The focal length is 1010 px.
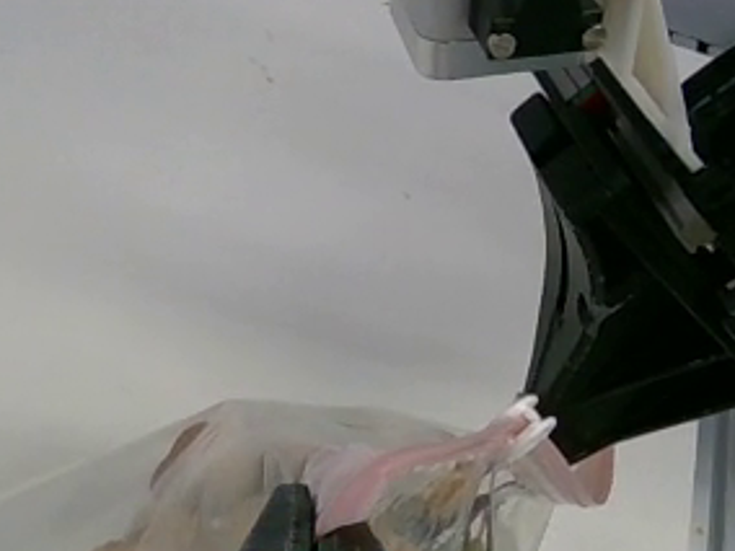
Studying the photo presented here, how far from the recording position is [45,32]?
25.08 inches

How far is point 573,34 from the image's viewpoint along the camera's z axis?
0.704 feet

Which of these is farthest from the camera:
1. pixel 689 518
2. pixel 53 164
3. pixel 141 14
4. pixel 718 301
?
pixel 141 14

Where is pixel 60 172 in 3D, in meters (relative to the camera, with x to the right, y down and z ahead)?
(-0.170, -0.057, 0.563)

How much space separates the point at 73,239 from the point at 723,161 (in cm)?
37.4

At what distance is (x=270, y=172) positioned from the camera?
59.7cm

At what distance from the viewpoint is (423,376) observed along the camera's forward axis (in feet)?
1.713

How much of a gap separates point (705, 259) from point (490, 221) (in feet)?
1.176

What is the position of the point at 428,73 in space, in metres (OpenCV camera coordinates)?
(0.013, -0.042, 0.217)

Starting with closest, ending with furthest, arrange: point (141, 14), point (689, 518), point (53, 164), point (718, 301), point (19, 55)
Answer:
point (718, 301) → point (689, 518) → point (53, 164) → point (19, 55) → point (141, 14)

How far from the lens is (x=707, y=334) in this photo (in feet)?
0.886

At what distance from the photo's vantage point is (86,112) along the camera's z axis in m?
0.598

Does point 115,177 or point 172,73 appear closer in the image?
point 115,177

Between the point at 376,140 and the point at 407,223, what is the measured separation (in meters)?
0.068

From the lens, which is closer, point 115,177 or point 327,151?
point 115,177

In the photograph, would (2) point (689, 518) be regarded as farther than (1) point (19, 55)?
No

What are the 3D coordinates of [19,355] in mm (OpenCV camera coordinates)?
(-168, 39, 480)

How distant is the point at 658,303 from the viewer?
10.58 inches

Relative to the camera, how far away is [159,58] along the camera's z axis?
2.108ft

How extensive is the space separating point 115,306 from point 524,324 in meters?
0.220

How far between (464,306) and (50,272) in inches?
8.71

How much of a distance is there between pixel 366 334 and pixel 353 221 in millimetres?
82

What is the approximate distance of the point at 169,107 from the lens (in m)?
0.616
